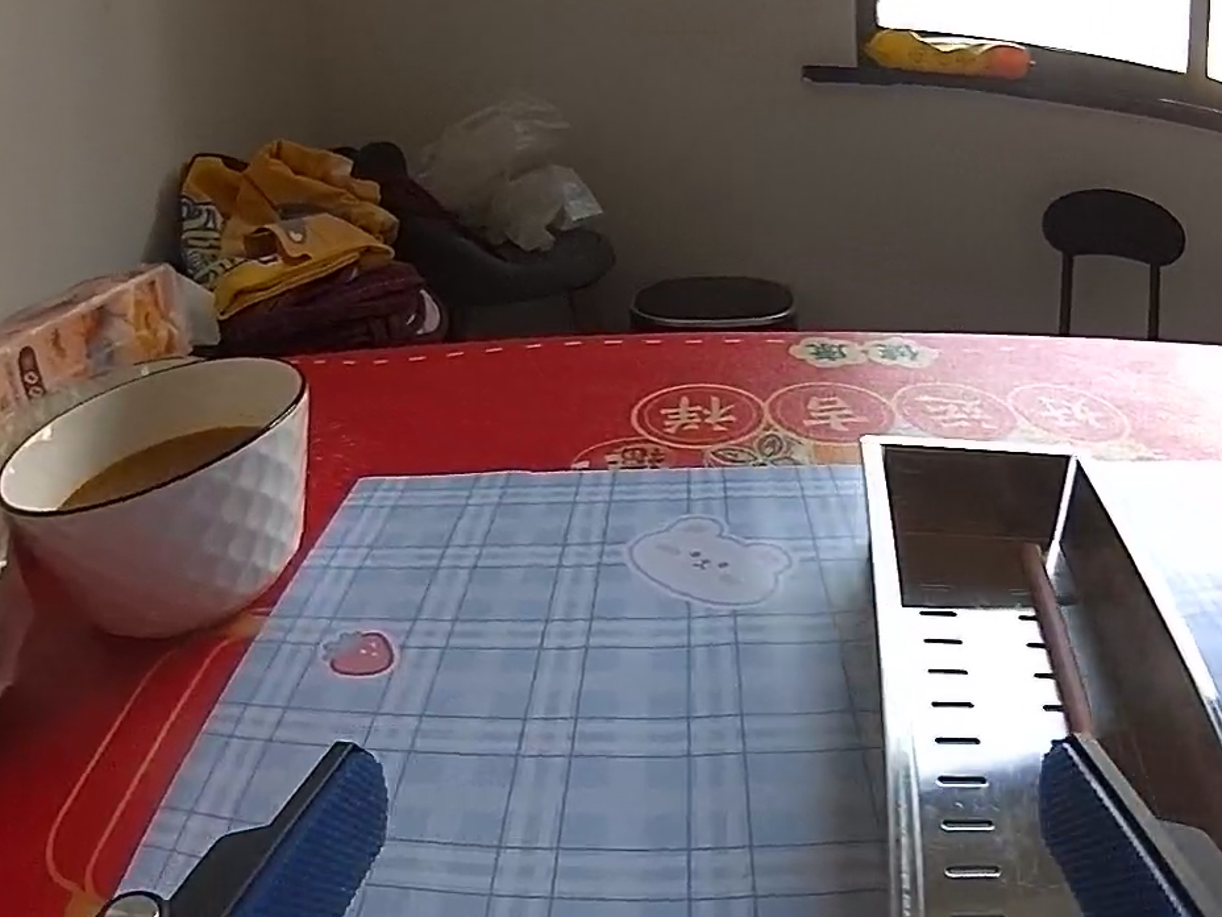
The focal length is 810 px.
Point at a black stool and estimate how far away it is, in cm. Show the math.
Pixel: (680, 303)
Endpoints: (632, 304), (794, 304)
Span in the image = 794 - 632 = 162 px
Real span ≈ 22.7 cm
Depth = focal length * real span / span in the image = 810 * 22.7 / 162 = 113.5 cm
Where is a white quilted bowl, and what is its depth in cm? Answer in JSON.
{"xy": [167, 559], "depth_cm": 24.4}
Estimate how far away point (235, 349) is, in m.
0.626
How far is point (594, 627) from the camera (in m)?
0.284
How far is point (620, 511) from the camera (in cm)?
35.4
